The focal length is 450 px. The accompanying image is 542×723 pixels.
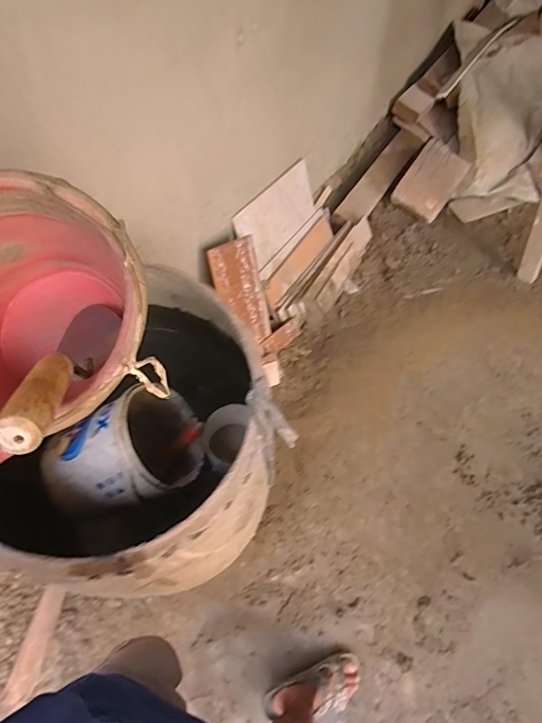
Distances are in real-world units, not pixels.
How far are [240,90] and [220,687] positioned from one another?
1499 mm

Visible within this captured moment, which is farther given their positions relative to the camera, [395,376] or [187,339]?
[395,376]

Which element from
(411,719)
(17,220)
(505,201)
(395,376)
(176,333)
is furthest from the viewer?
(505,201)

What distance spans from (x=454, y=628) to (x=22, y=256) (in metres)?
1.39

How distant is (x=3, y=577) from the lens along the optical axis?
1.18 m

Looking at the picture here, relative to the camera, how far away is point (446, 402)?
60.55 inches

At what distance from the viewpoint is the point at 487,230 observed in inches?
77.37

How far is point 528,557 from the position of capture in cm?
138.0

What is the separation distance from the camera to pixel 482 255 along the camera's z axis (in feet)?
6.19

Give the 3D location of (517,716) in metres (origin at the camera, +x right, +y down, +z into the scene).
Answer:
(0.640, 0.923, 1.179)

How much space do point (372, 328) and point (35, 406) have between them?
55.66 inches

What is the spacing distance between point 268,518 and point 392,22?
1908mm

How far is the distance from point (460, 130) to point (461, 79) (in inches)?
8.67

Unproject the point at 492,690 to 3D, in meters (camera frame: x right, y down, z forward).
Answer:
(0.589, 0.874, 1.205)

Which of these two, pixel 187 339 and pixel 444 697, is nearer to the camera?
pixel 187 339

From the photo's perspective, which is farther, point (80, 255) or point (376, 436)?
point (376, 436)

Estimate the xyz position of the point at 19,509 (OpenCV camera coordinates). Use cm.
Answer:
(-57.6, 33.8, 104.0)

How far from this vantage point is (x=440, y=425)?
1516 mm

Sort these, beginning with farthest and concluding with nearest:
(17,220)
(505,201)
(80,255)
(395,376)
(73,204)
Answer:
(505,201) > (395,376) > (80,255) > (17,220) > (73,204)

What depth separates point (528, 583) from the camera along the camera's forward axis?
1342 millimetres

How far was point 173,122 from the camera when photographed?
3.309 feet

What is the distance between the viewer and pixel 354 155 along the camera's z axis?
2118mm

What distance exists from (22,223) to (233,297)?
89.0 centimetres
